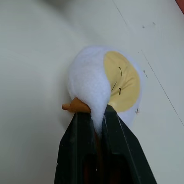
[request] Give me the depth of the white egg toy located at column 105, row 82. Report lengths in millimeters. Tell me briefly.
[reply] I'd estimate 85 mm.
[request] Give me the depth of the point at column 168, row 99. Report lengths in millimeters. Tell me briefly.
[reply] I'd estimate 235 mm.
[request] Give me the depth of the point at column 138, row 101. Report lengths in millimeters. Tell me briefly.
[reply] I'd estimate 123 mm.
[request] Give me the depth of the point at column 93, row 116. Report lengths in millimeters. Tell me briefly.
[reply] I'd estimate 73 mm.
[request] Give me the depth of the point at column 101, row 139. Report lengths in millimeters. Tell me briefly.
[reply] I'd estimate 70 mm.
[request] Give me the depth of the point at column 91, row 98. Report lengths in millimeters. Tell me briefly.
[reply] I'd estimate 77 mm.
[request] What depth would a depth sensor at the camera report for the point at column 80, row 58 (millimeters)? Tell me briefly.
[reply] 108 mm from the camera.
[request] How far off is the white egg toy located at column 105, row 82 from the point at column 93, row 116 (millimeters)? Tell me briefly.
[reply] Roughly 22 mm in a straight line.
